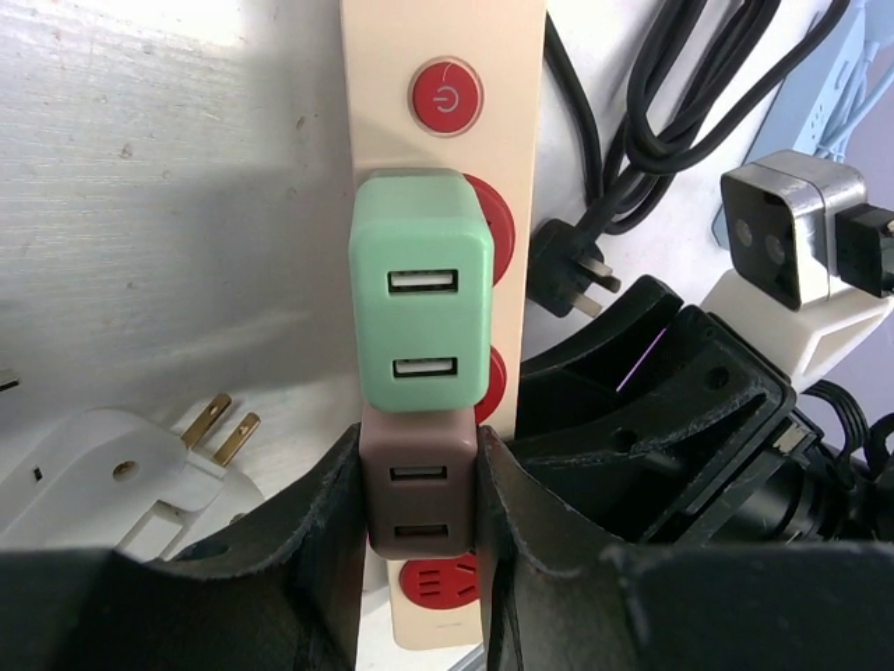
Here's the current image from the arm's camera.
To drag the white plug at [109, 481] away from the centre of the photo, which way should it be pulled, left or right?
Left.
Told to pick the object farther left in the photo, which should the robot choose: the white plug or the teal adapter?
The white plug.
